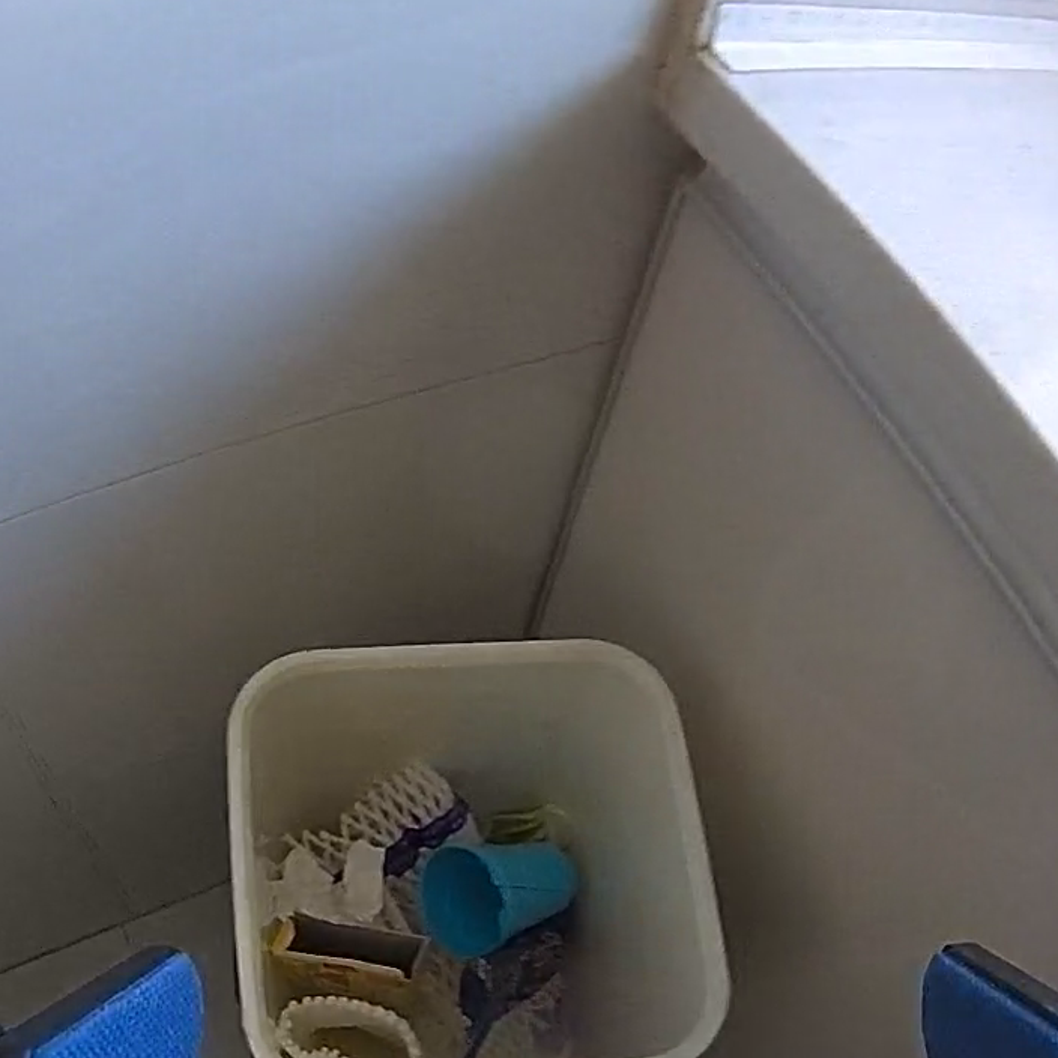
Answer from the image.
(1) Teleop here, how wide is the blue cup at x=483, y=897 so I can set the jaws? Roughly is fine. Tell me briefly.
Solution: A grasp on the blue cup at x=483, y=897 requires a jaw opening of about 8 cm.
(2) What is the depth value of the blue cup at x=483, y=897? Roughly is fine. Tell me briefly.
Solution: The camera sees the blue cup at x=483, y=897 at a depth of 57 cm.
